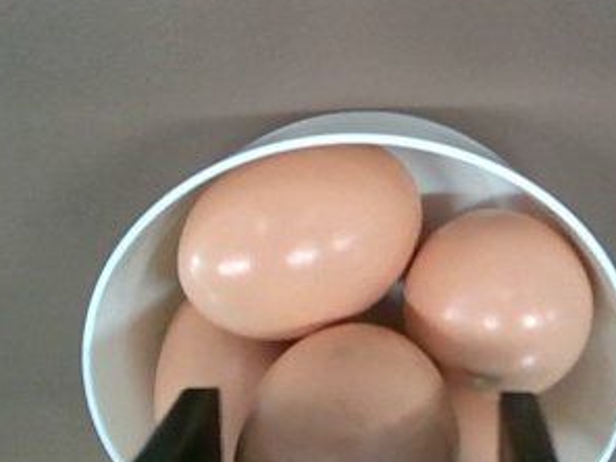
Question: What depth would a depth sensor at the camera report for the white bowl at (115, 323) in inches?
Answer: Looking through the camera, the white bowl at (115, 323) is about 7.5 in away.

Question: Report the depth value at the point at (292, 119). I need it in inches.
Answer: From the lens, the point at (292, 119) is about 7.9 in away.

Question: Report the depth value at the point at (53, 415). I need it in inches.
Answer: Seen from the camera, the point at (53, 415) lies at a depth of 10.0 in.

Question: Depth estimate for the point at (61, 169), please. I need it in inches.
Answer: By my estimate, the point at (61, 169) is 8.4 in from the camera.

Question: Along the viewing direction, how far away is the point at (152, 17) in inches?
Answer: The depth at the point at (152, 17) is 7.6 in.

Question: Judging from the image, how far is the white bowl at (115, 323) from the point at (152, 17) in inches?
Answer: A string stretched from the white bowl at (115, 323) to the point at (152, 17) would measure 2.8 in.

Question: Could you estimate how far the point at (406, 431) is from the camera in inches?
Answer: The camera sees the point at (406, 431) at a depth of 6.1 in.

